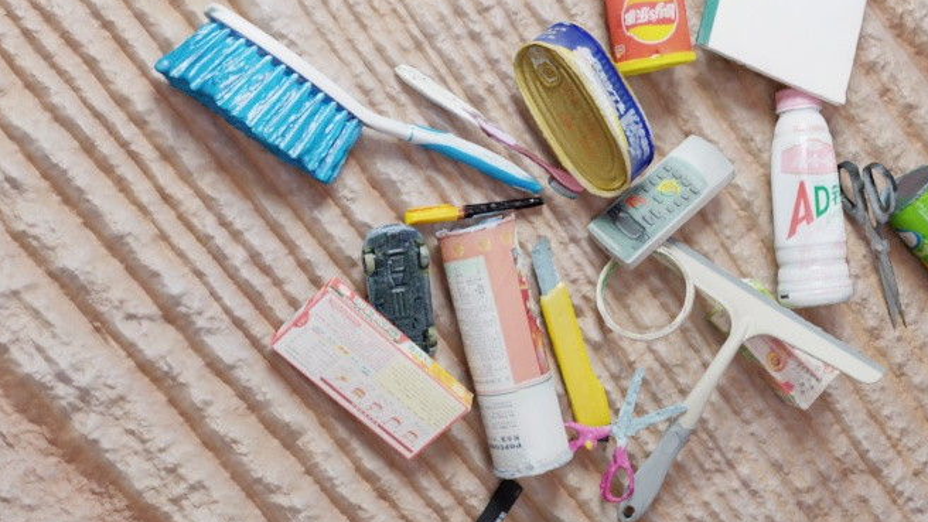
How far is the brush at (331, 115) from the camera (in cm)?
105.4
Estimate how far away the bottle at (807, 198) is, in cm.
117.6
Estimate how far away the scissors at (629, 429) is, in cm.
114.4
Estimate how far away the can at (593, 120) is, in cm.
109.2
